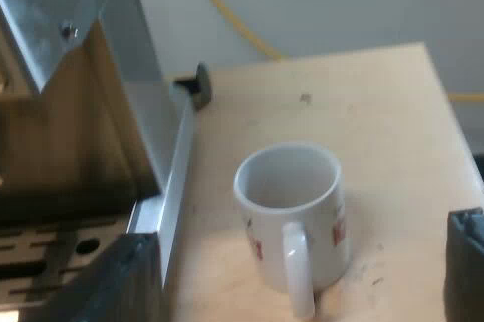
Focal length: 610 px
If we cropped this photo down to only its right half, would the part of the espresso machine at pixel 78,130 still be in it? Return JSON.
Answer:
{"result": "no"}
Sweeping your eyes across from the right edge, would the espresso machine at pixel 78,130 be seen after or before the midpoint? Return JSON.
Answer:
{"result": "after"}
